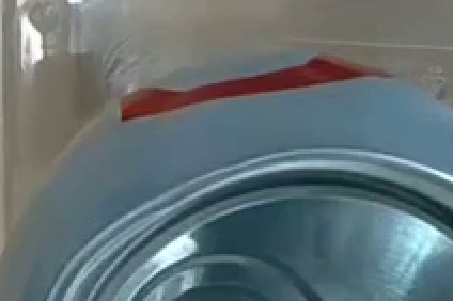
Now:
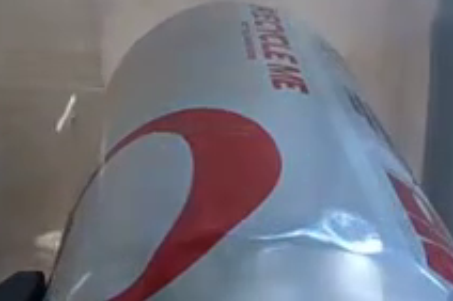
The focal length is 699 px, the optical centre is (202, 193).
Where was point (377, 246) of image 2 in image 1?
moved
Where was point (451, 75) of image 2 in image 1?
out of view
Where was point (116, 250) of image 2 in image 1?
moved
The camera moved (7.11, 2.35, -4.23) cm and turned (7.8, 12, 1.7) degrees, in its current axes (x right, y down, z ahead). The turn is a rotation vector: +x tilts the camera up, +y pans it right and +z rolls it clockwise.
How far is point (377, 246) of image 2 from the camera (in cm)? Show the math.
Same point in image 1: it moved, so can't triangulate
Depth by eye ≈ 8.8 cm
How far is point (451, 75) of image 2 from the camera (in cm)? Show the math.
Same point in image 1: out of view, so can't triangulate
Depth by eye ≈ 28.6 cm
